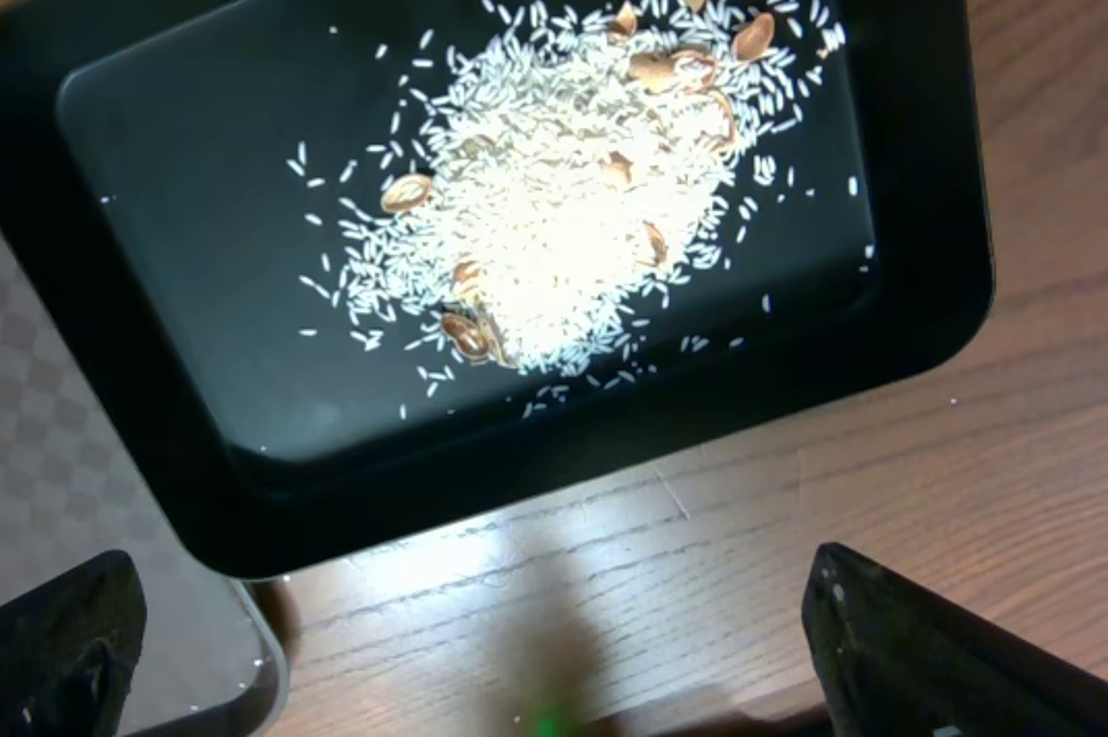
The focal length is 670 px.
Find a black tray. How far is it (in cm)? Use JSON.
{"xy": [197, 346], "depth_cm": 24.7}
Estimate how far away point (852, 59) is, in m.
0.214
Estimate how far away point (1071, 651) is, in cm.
29.8
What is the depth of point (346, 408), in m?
0.255
